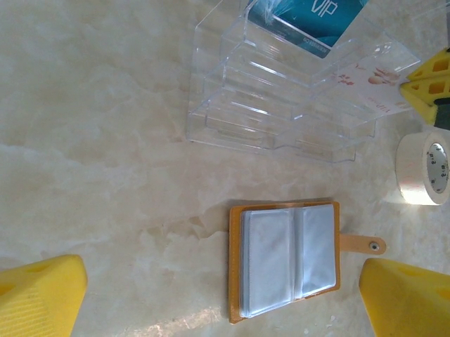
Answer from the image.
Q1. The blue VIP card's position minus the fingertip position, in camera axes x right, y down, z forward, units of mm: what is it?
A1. (67, -142, 108)

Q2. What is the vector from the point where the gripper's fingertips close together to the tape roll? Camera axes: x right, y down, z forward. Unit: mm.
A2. (299, -61, 310)

